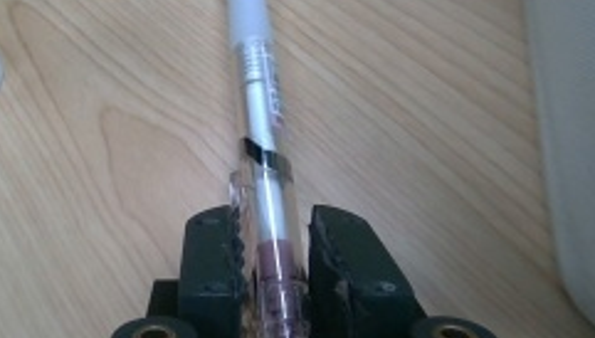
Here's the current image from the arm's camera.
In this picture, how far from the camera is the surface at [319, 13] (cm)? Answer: Around 16.4cm.
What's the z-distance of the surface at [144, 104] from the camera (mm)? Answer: Around 143mm.
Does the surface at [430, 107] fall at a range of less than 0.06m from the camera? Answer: No.
